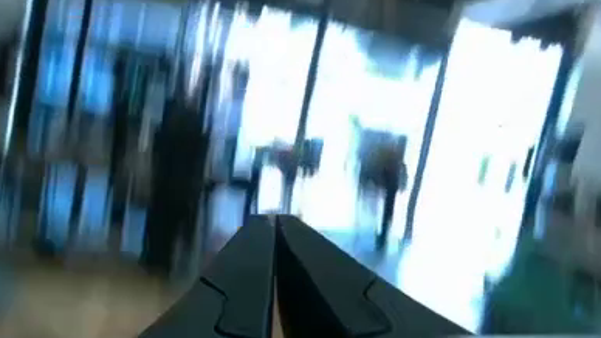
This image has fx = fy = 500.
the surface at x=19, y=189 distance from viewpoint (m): 1.6
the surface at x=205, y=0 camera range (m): 3.0
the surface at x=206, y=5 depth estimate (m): 3.0
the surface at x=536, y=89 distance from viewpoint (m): 3.6
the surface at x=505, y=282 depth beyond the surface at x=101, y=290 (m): 2.9
